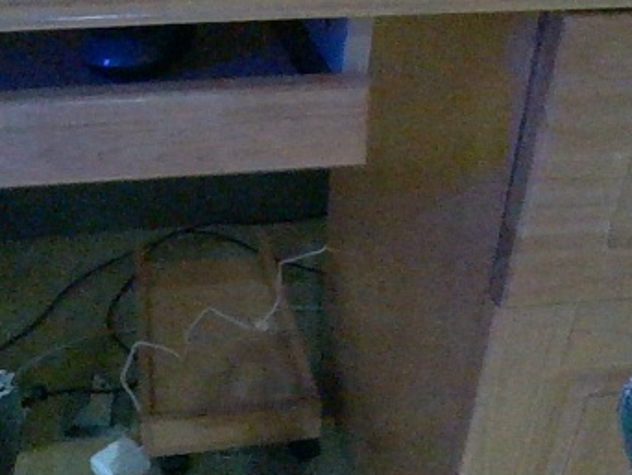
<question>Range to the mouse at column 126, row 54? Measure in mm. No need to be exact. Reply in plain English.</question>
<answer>It's about 369 millimetres away.</answer>
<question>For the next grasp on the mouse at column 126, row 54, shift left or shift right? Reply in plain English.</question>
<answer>Should be left.</answer>
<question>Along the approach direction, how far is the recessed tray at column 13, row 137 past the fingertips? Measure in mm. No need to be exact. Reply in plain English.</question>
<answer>The recessed tray at column 13, row 137 is 266 millimetres ahead.</answer>
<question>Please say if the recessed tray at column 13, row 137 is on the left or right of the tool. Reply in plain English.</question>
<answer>I'd say left.</answer>
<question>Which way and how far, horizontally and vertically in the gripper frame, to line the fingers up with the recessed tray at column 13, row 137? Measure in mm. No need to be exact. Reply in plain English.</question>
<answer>The gripper should go 128 millimetres to the left and 71 millimetres down.</answer>
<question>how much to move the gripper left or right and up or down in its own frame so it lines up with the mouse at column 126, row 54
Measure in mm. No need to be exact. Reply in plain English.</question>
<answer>In the end effector's frame, pointing the fingers straight at the mouse at column 126, row 54 calls for a shift of 73 millimetres to the left and 36 millimetres down.</answer>
